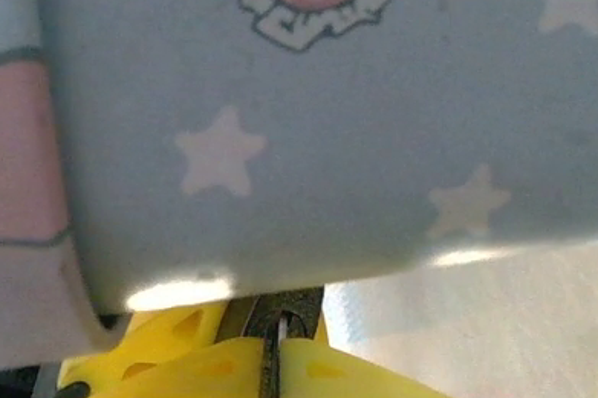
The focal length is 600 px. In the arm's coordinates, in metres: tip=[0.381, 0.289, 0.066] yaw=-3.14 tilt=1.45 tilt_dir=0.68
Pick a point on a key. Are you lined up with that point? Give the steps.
Key: at (269, 374)
Spot straight below the gripper: (595, 308)
Gap right in the picture ≈ 0.002 m
Gap up in the picture ≈ 0.019 m, after correcting for the viewing angle (in raw pixels, the point is below the landing spot)
Picture right, in the arm's axes = (cos(yaw), sin(yaw)) = (cos(-3.14), sin(-3.14)) = (-1.000, -0.002)
Picture up, in the arm's axes = (-sin(yaw), cos(yaw)) = (0.002, -1.000)
Move = gap right · picture right + gap up · picture up = 0.002 · (-1.000, -0.002) + 0.019 · (0.002, -1.000) = (-0.002, -0.019) m
Goal = tip + move = (0.381, 0.289) + (-0.002, -0.019) = (0.379, 0.270) m
Distance to move = √((-0.002)² + (-0.019)²) = 0.019 m
Lined up (within 0.02 m)? 0.019 < 0.02, so yes
